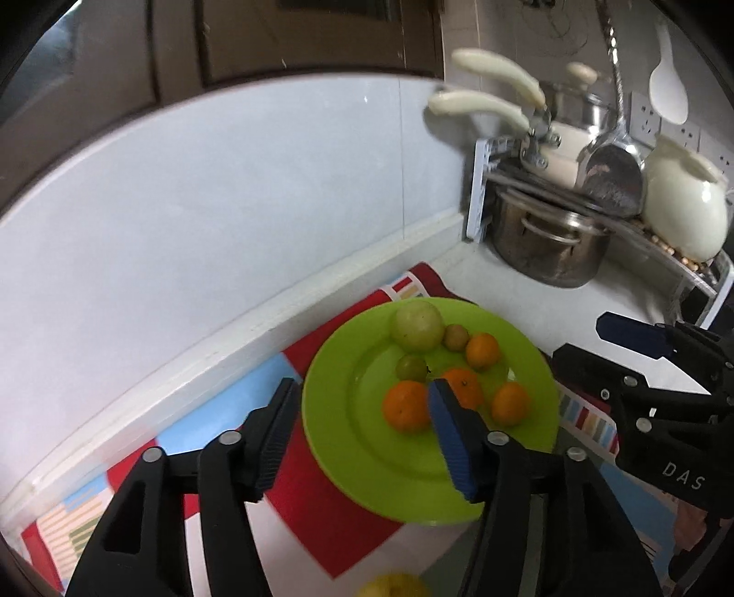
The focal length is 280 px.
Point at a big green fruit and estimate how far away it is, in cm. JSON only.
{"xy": [416, 325], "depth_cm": 24.3}
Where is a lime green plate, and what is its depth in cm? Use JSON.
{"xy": [349, 441], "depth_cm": 19.8}
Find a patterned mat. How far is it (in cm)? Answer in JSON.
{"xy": [321, 519], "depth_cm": 16.3}
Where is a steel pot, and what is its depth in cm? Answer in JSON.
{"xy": [546, 244], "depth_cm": 29.7}
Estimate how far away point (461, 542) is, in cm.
14.1
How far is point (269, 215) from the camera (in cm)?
21.2
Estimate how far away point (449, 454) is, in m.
0.084
